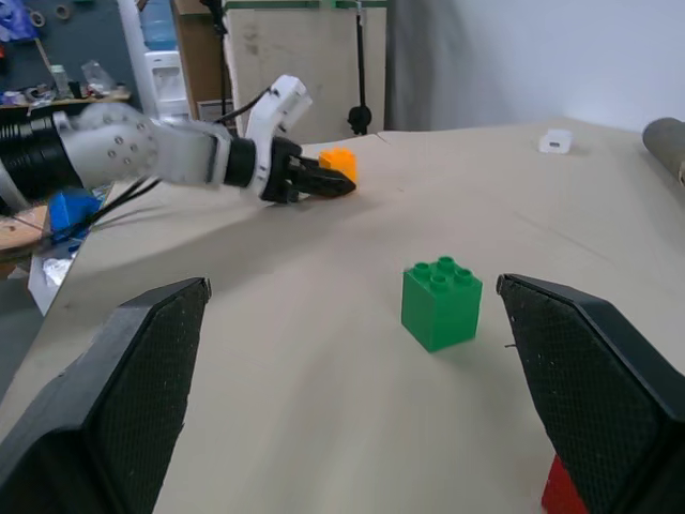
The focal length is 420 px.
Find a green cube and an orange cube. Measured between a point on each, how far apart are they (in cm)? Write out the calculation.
Green cube: pixel (441, 304), depth ≈ 22.5 cm
Orange cube: pixel (339, 164), depth ≈ 46.5 cm
Offset across the image ≈ 13.6 cm
Depth offset = 46.5 - 22.5 = 24.0 cm
Distance = sqrt(offset across the image^2 + depth offset^2) = sqrt(13.6^2 + 24.0^2) = 27.6 cm
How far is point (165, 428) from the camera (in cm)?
7.5
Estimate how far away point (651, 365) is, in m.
0.062
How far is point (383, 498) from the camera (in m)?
0.162
